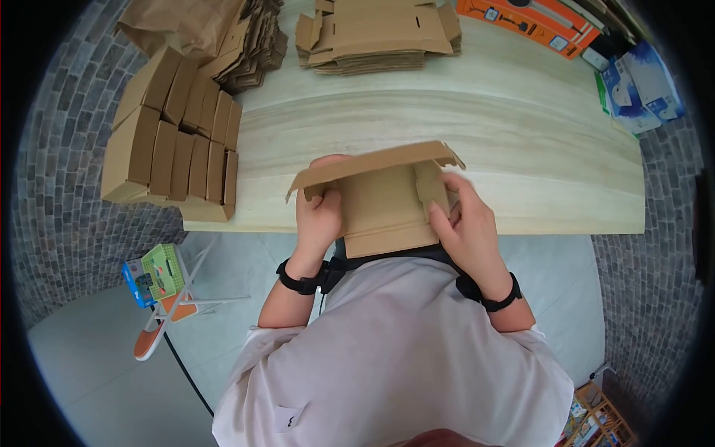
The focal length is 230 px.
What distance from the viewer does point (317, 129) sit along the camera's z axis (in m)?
0.359

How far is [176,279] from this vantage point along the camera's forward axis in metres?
0.798

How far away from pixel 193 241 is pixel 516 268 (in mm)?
2029

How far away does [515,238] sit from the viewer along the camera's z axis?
3.218 feet

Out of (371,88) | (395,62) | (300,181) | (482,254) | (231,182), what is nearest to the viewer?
(300,181)

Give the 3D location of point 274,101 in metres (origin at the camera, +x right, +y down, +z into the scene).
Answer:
(-0.163, -0.238, 0.366)

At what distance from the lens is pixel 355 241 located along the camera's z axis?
0.356m

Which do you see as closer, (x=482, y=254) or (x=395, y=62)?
(x=482, y=254)

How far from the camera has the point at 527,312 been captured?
302 millimetres

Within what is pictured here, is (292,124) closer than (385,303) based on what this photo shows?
No

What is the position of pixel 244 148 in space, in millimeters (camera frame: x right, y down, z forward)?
(-224, -152, 386)

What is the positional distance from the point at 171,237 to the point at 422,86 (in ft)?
5.191

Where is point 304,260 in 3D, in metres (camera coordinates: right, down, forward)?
(-0.079, 0.046, 0.315)

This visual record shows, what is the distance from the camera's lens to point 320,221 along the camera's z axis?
287 millimetres

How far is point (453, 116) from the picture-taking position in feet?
1.037

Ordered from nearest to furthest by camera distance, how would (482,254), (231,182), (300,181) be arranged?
1. (300,181)
2. (482,254)
3. (231,182)

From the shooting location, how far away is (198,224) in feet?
1.349

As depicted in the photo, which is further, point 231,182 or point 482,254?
point 231,182

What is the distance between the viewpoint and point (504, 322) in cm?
29.4

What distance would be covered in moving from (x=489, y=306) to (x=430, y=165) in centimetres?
23.5

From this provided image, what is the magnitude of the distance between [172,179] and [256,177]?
0.170m

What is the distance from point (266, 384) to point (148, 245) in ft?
4.642

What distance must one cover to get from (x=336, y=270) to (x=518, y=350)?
29.7 centimetres
